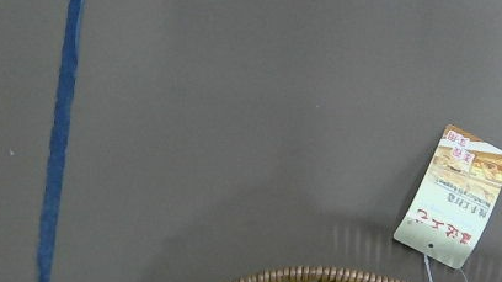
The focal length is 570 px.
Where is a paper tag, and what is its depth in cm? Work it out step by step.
Position in the image: (447, 216)
Opposite edges: (427, 254), (483, 140)
Span in the image = √((483 - 427)² + (254 - 140)²) = 127 px
True span ≈ 7.2 cm
Distance from the camera = focal length · true span / span in the image = 570 · 7.2 / 127 = 32.3 cm
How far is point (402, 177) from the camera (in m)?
0.33
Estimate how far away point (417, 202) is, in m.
0.32
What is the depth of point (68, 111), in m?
0.32
